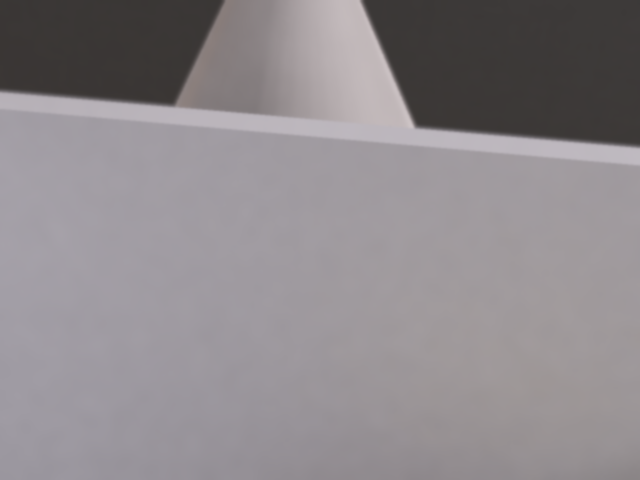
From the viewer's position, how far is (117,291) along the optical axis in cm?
39.8

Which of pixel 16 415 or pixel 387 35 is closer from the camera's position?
pixel 16 415

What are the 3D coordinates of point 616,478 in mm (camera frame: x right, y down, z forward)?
(88, 71, 418)

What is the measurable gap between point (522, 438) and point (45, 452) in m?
0.15

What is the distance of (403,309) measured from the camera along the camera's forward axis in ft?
1.28

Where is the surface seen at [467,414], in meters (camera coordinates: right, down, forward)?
(0.043, 0.051, 0.410)

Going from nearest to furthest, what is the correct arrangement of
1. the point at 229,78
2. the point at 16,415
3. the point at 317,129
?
the point at 317,129
the point at 229,78
the point at 16,415

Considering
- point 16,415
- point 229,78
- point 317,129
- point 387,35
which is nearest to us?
point 317,129

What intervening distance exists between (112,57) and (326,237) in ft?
1.38

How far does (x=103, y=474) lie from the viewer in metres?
0.44

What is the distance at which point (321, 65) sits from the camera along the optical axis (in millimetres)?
383

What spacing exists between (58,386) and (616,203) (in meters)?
0.17

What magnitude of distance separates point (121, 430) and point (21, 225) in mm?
78

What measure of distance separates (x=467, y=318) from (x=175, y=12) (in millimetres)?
398

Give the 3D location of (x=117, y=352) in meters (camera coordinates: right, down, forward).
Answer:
(-0.059, 0.033, 0.412)

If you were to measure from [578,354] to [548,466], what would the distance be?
1.75 inches

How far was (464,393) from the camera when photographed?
0.41 metres

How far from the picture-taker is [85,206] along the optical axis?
38.1 centimetres

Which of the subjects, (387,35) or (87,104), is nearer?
(87,104)

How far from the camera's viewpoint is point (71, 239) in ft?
1.27

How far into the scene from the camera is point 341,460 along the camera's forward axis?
0.43 metres

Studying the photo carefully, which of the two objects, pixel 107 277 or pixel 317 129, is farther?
pixel 107 277

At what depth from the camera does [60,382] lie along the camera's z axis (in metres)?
0.42
